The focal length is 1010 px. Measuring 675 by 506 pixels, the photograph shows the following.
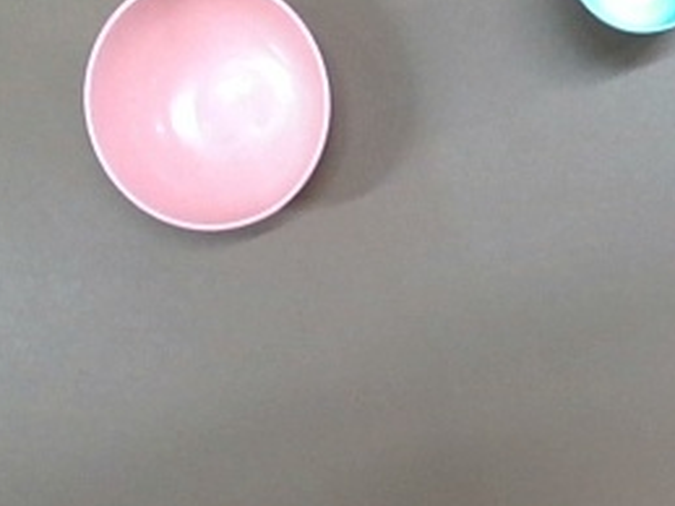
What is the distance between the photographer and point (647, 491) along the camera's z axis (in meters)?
0.560

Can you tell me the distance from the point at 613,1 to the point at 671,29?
35 millimetres

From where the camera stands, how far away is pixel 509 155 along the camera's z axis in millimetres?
567

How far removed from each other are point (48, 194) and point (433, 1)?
0.259m

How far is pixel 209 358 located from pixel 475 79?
22.9 cm

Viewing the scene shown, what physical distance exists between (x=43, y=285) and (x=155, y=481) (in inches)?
5.43

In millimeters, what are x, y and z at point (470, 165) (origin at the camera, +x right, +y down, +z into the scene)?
(76, -49, 573)

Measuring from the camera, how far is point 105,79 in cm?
58.0

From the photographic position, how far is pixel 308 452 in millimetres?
611

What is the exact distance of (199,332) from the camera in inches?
24.51

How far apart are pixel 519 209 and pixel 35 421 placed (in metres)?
0.330

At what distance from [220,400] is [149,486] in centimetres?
7.4

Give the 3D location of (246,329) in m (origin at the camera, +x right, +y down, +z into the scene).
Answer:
(-0.053, 0.047, 0.615)

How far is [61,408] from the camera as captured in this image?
0.649 metres

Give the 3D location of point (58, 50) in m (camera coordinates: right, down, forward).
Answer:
(-0.161, -0.117, 0.629)

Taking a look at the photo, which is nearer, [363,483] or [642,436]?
[642,436]

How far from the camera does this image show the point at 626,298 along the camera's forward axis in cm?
55.6

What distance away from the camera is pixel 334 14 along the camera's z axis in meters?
0.586

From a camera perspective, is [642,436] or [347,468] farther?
[347,468]

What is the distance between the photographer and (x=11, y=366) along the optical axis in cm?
65.5
